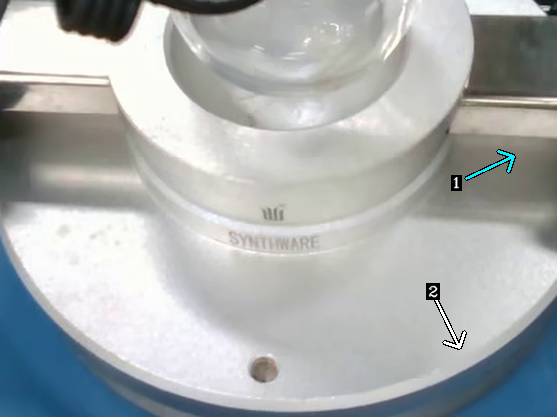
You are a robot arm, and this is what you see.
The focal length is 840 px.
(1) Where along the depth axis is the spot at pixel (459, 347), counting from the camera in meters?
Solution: Around 0.172 m.
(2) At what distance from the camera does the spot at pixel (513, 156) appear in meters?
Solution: Around 0.192 m.
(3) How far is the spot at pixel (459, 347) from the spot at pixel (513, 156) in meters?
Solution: Around 0.048 m.
